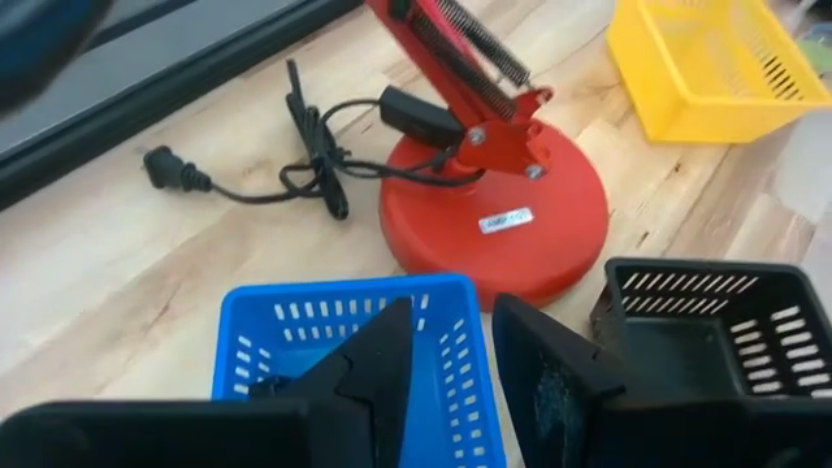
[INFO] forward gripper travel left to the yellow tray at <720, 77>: 29.9 cm.
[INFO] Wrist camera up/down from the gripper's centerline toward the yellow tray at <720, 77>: Up.
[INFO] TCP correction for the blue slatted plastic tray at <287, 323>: Left 7.6 cm, then down 5.6 cm.
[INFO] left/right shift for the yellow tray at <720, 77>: Right 25.6 cm.
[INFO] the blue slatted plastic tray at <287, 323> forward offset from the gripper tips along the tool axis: 8.5 cm.
